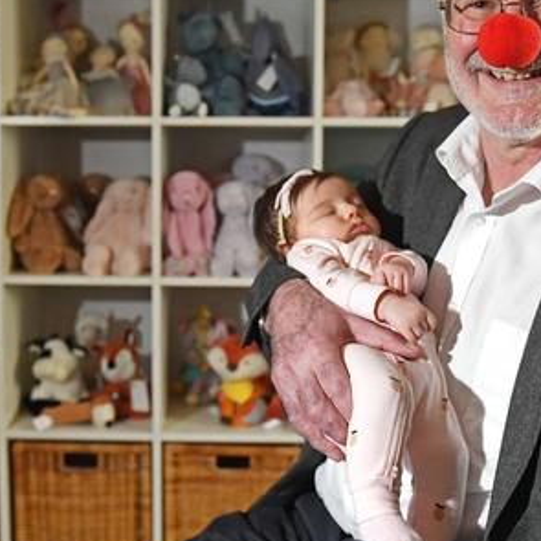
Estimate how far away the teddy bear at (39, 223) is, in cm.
252.0
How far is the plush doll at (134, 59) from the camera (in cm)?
257.6
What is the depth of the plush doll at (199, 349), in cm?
273.4
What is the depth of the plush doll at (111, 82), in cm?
258.2
